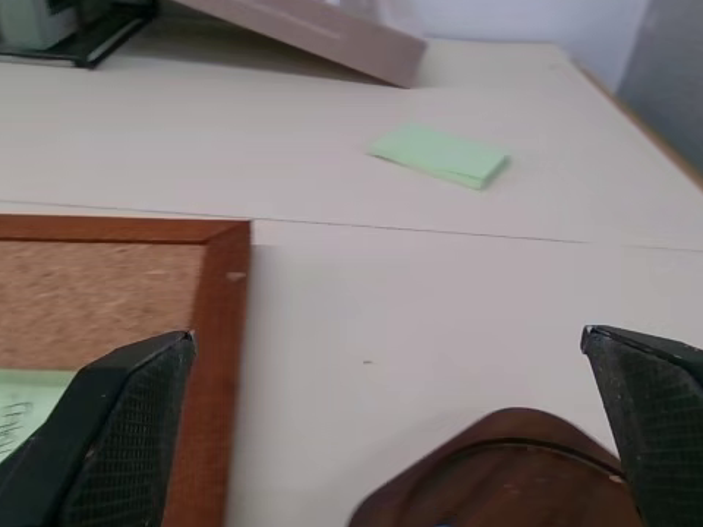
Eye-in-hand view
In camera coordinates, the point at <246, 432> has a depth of 17.8 cm.
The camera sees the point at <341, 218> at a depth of 29.5 cm.
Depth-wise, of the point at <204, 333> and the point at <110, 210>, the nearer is the point at <204, 333>.
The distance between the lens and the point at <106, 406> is 6.7 cm.
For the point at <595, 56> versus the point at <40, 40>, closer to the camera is the point at <40, 40>.
